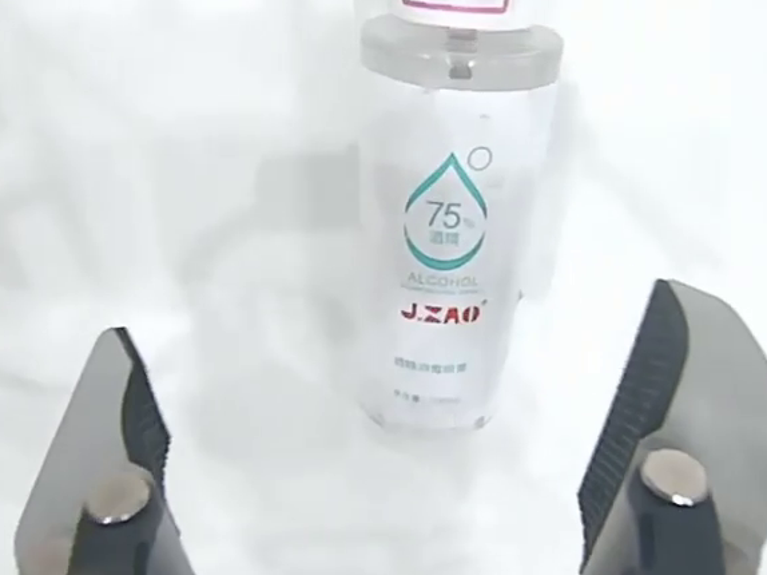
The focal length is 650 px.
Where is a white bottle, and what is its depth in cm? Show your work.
Pixel: (464, 68)
Edges: (367, 81), (554, 82)
Size in pixels = sqrt((554 - 367)**2 + (82 - 81)**2) = 187 px
True size ~ 3.6 cm
Depth = focal length * true size / size in pixels = 650 * 3.6 / 187 = 12.5 cm
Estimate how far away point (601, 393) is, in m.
0.21
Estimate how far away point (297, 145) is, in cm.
16.4
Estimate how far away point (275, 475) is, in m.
0.23
